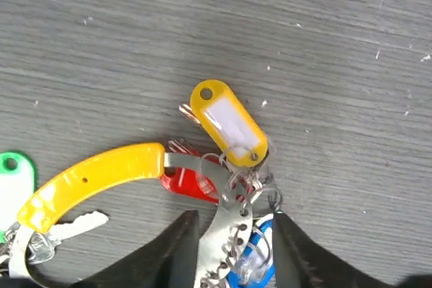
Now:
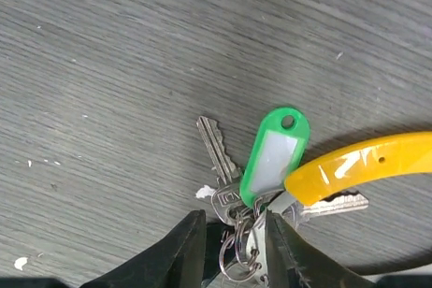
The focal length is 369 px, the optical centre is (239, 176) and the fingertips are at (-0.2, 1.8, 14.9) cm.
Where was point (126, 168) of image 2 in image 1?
out of view
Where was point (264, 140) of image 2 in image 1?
out of view
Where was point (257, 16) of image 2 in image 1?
out of view
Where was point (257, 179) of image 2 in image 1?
[1, 217]
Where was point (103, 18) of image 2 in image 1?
out of view
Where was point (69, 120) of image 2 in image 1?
out of view
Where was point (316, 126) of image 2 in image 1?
[39, 163]
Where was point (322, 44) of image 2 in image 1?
[19, 97]
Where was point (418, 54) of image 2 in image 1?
[98, 89]
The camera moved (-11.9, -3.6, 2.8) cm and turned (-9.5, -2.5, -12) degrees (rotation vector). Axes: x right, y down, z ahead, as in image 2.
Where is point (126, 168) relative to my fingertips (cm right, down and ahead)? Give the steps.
Same point in image 1: out of view, so can't triangulate
Estimated depth: about 16.7 cm
Right of the camera = (x - centre x) * depth / focal length = (126 - 239) * 16.7 / 369 = -5.1 cm
Down from the camera = (y - centre y) * depth / focal length = (168 - 176) * 16.7 / 369 = -0.4 cm
Offset = (right, down, depth) - fingertips = (-5.1, -0.4, 16.7) - (-0.2, 1.8, 14.9) = (-4.9, -2.2, 1.8) cm
Between the fingers? no
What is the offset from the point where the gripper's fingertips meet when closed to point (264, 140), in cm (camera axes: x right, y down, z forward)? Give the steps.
Same point in image 1: out of view, so can't triangulate
Estimated depth: about 15.5 cm
Right of the camera = (x - centre x) * depth / focal length = (264 - 239) * 15.5 / 369 = 1.1 cm
Down from the camera = (y - centre y) * depth / focal length = (140 - 176) * 15.5 / 369 = -1.5 cm
Offset = (right, down, depth) - fingertips = (1.1, -1.5, 15.5) - (-0.2, 1.8, 14.9) = (1.3, -3.3, 0.6) cm
Between the fingers? no
